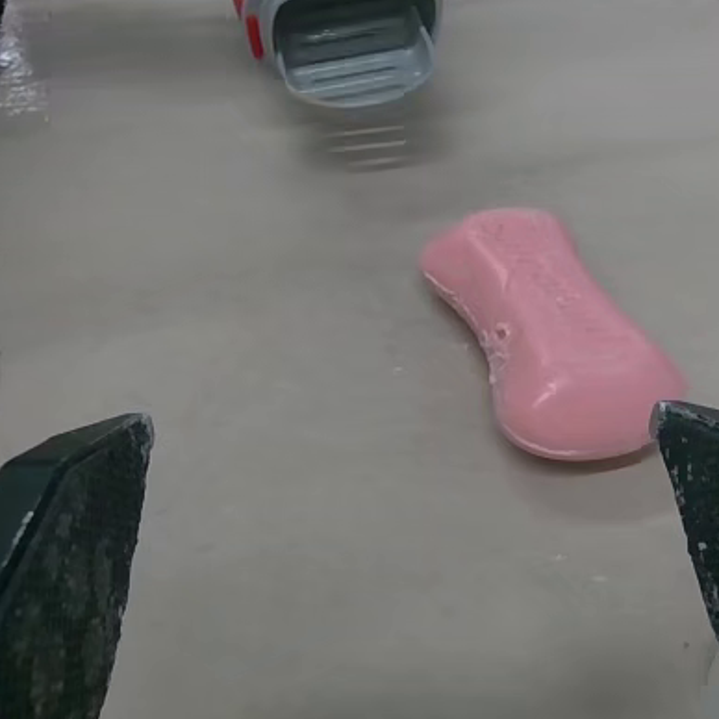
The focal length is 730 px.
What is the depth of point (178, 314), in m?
0.214
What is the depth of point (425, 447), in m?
0.176
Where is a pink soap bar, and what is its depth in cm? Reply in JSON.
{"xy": [577, 377], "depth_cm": 16.1}
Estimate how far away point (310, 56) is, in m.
0.258
